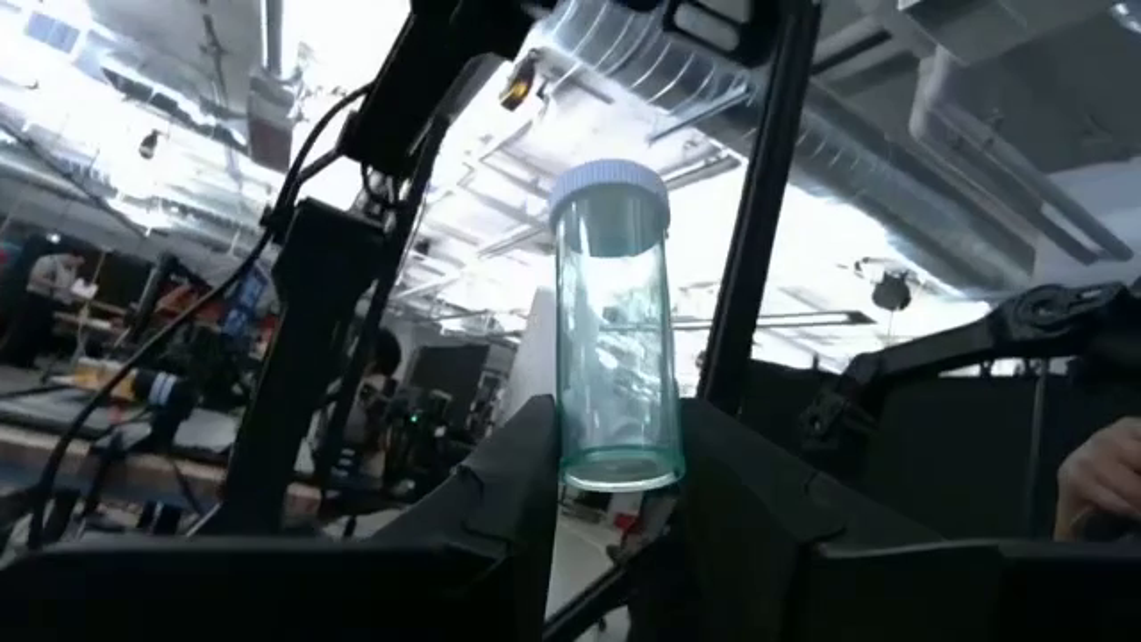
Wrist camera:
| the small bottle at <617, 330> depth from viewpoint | 0.10 m |
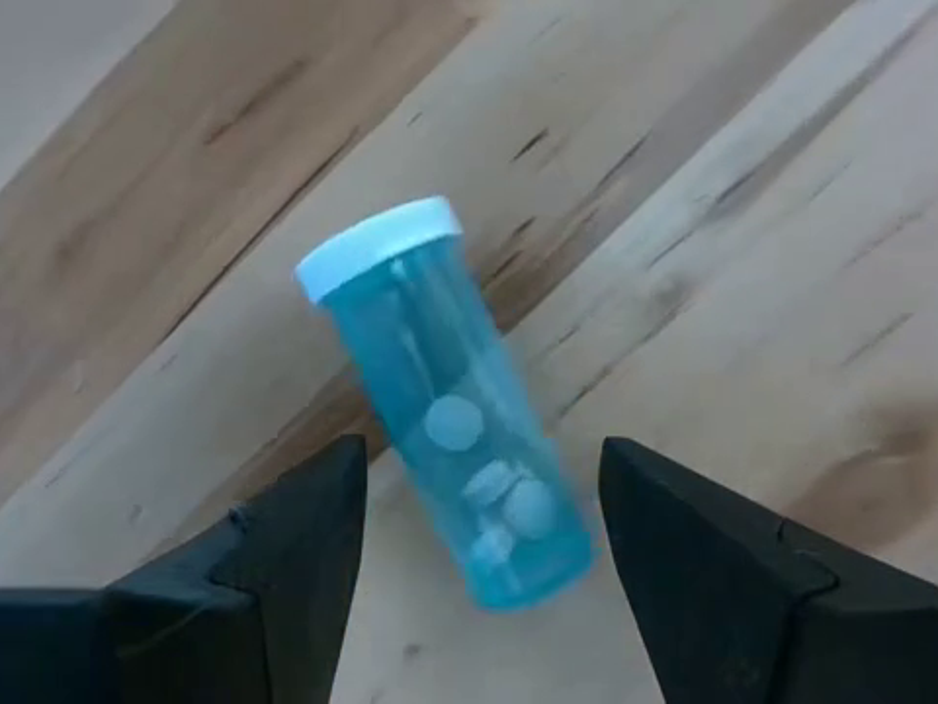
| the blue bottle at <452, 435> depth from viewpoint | 0.10 m |
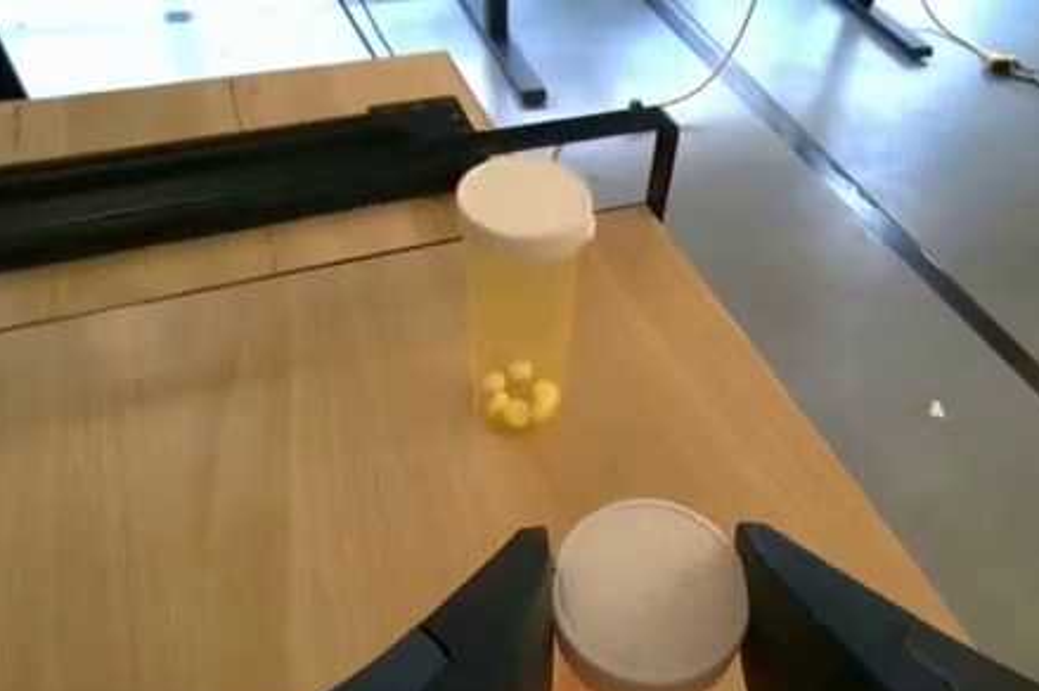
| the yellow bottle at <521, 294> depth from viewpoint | 0.16 m |
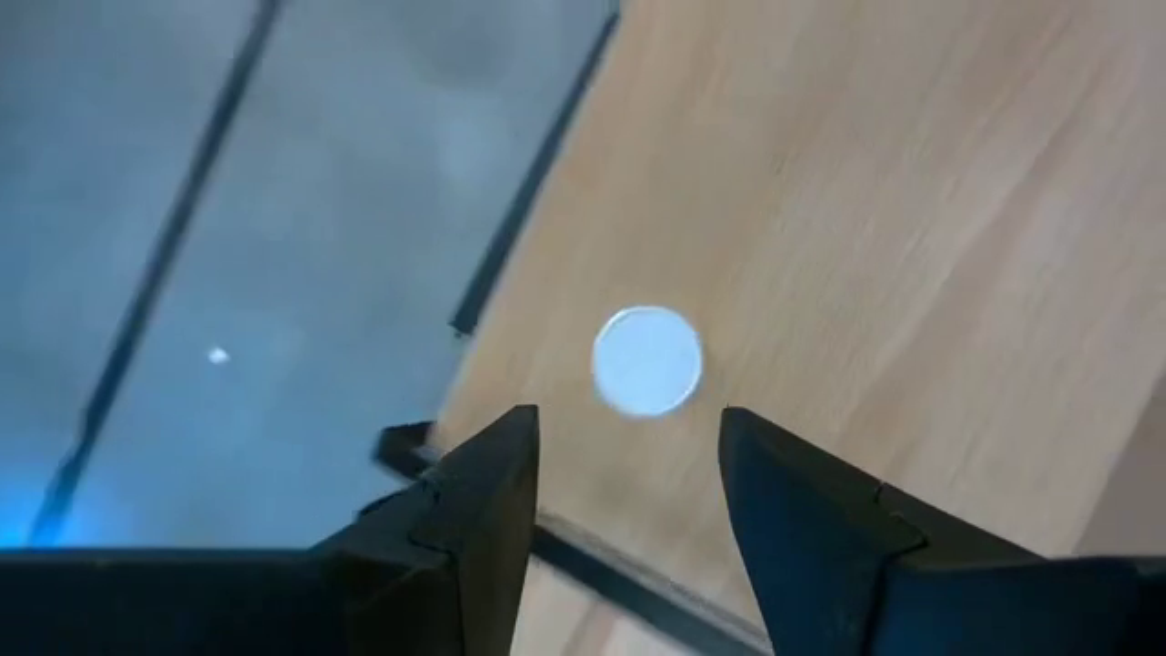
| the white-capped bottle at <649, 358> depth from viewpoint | 0.20 m |
